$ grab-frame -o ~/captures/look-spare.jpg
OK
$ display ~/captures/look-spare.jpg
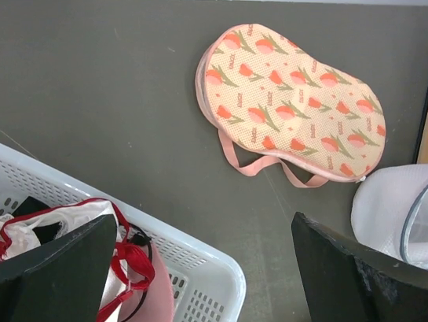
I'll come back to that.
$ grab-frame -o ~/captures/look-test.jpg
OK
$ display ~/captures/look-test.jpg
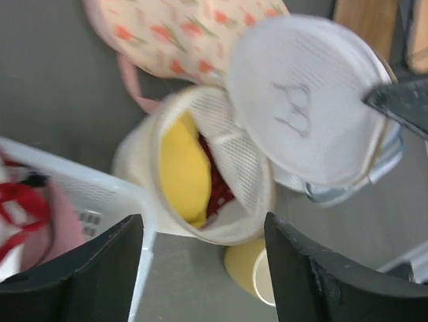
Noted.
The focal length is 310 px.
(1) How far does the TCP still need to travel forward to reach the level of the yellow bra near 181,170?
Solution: 15 centimeters.
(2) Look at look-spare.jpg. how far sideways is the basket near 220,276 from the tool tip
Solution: Right: 2 centimeters.
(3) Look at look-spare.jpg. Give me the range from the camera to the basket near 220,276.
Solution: 34 centimeters.
